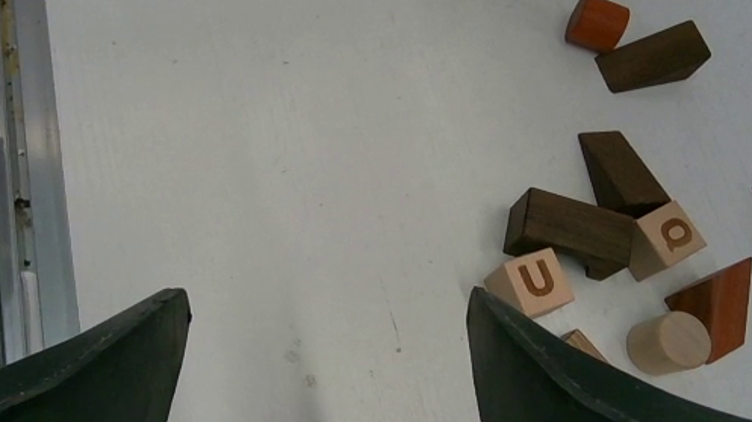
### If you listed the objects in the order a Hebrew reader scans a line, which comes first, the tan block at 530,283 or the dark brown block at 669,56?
The dark brown block.

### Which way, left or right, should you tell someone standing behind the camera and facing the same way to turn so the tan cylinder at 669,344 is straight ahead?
Right.

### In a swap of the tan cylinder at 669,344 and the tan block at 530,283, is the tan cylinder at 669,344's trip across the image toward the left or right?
Left.

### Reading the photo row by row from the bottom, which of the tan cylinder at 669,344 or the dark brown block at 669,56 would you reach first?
The tan cylinder.

